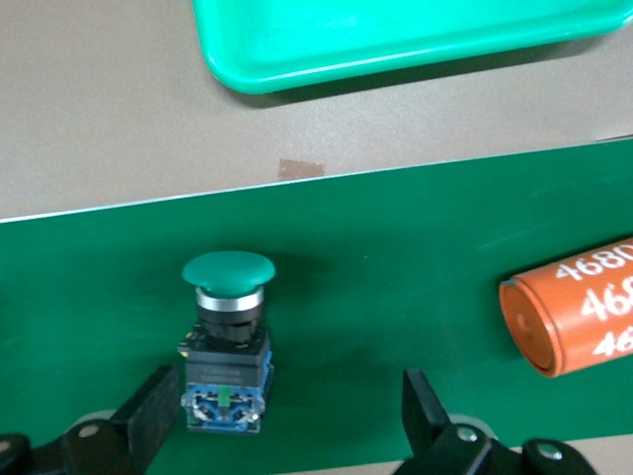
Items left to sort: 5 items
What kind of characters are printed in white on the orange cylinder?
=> Numbers
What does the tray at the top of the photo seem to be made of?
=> It seems to be made of smooth plastic.
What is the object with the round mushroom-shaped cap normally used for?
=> Pressing to switch equipment
What's the z-distance of pixel (161, 151) from the camera? Answer in cm.
=> 24.6
Taking 39 centimetres as the threshold, is the round-capped green button at pixel (226, 341) beyond it from the camera? Yes or no?
=> no
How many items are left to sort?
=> 5 items
